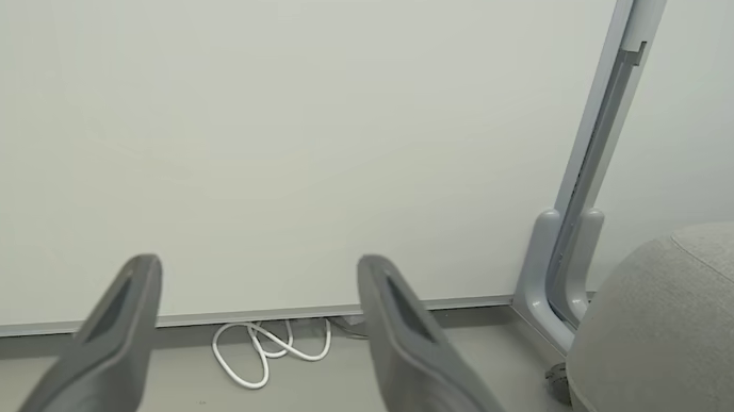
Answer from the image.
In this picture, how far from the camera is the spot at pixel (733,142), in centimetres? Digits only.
94
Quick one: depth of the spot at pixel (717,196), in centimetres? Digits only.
99
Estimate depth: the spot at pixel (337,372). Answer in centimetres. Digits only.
82
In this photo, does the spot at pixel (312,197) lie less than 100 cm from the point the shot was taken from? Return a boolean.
true
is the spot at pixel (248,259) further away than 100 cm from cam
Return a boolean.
false
